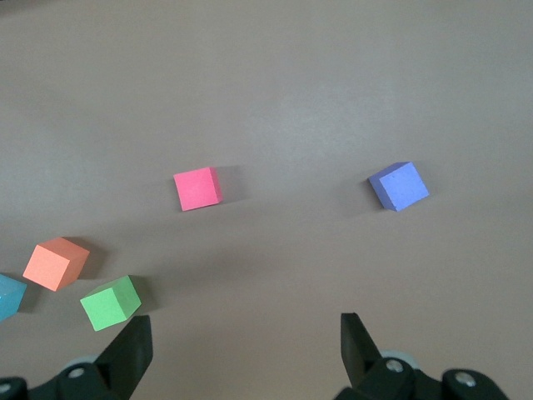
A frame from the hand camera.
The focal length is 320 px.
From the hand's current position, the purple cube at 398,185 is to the right.
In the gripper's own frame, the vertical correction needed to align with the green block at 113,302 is 14.7 cm down.
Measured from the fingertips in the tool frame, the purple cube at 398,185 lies 22.0 cm to the right, 4.4 cm up and 35.1 cm forward.
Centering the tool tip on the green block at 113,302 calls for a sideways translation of 24.0 cm to the left.
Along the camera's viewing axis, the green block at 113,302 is 52.6 cm out.
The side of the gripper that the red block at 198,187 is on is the left.
